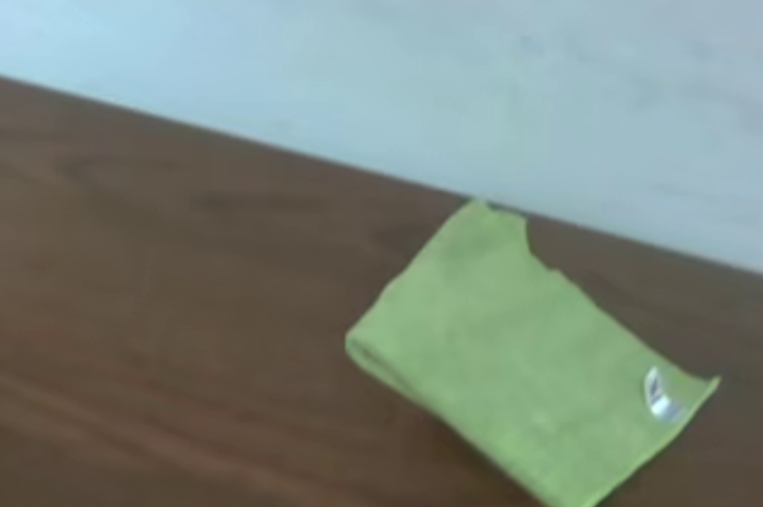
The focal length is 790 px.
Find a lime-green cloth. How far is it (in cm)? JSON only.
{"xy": [481, 336], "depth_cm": 49.5}
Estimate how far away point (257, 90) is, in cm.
64.9
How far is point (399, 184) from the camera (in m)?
0.651
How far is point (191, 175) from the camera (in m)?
0.595
